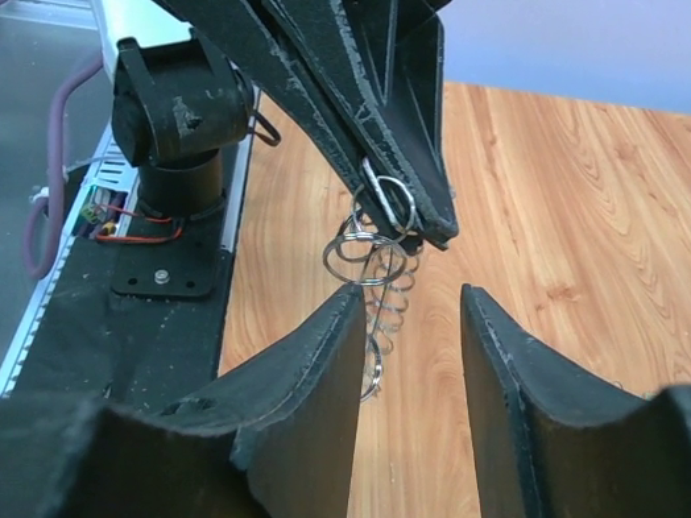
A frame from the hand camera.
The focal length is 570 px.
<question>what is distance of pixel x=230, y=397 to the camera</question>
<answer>Roughly 81 millimeters from the viewpoint.</answer>
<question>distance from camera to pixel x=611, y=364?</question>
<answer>I'd estimate 444 millimeters.</answer>
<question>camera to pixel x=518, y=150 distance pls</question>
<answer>Looks like 612 millimeters.</answer>
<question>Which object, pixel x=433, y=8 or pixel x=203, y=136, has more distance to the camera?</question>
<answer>Pixel x=203, y=136, by depth.</answer>
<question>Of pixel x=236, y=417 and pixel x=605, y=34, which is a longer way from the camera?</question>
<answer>Looks like pixel x=605, y=34.</answer>
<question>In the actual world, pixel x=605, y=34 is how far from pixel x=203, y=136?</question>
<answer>Around 556 millimeters, point to point.</answer>
